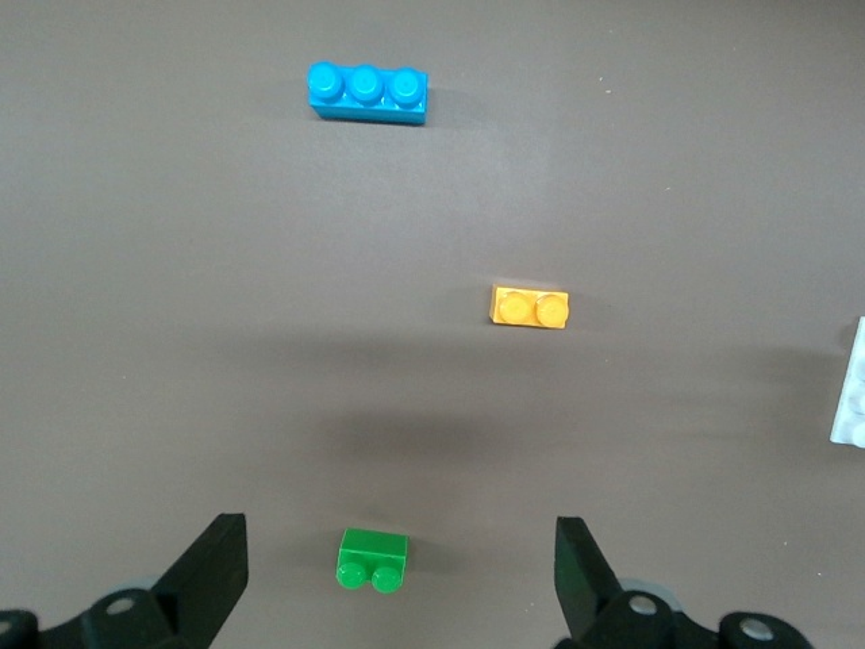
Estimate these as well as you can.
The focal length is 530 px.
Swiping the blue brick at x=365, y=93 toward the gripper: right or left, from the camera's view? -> right
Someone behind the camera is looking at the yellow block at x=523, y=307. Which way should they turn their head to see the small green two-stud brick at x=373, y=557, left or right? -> left
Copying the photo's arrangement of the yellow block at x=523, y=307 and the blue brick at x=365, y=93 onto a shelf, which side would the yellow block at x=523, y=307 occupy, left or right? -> right
